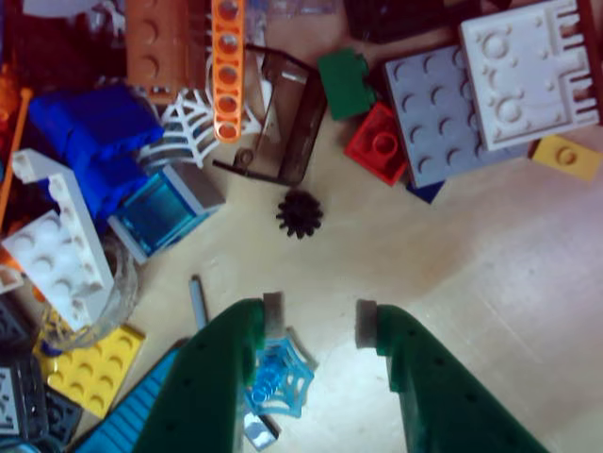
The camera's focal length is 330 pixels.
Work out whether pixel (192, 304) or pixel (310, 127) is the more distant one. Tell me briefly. The farther one is pixel (192, 304).
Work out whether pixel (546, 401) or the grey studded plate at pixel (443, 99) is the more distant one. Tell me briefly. The farther one is pixel (546, 401).
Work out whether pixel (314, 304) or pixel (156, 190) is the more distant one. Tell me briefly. The farther one is pixel (314, 304).
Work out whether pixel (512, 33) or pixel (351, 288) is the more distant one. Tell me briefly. The farther one is pixel (351, 288).
